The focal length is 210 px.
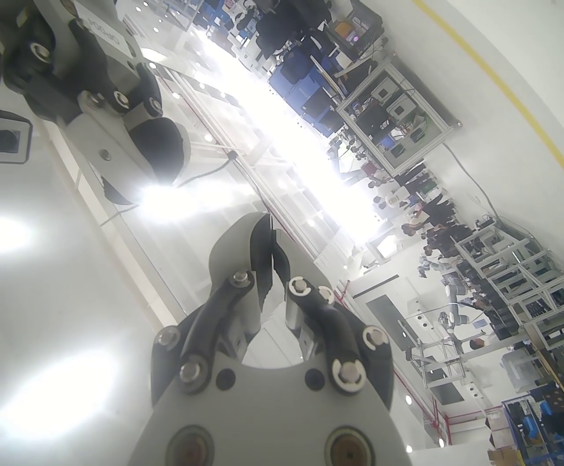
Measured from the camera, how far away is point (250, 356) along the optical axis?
2.427 meters
